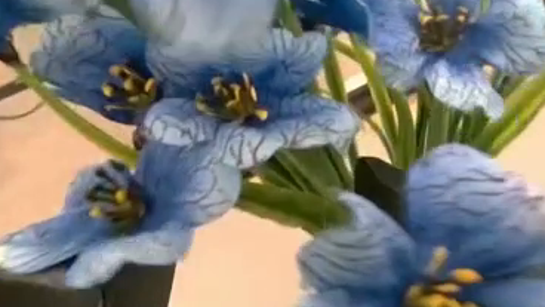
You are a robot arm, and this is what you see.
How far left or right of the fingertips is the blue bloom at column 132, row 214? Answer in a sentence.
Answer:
The TCP must translate sideways to align with the blue bloom at column 132, row 214, by 25 mm to the left.
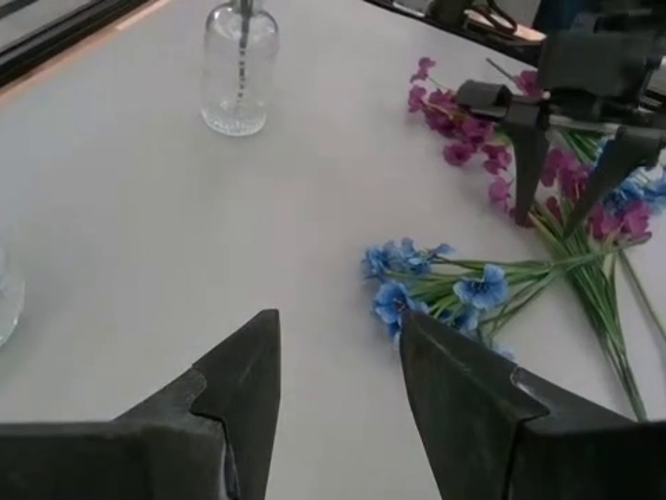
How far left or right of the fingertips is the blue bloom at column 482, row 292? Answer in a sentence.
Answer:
The TCP must translate sideways to align with the blue bloom at column 482, row 292, by 118 mm to the right.
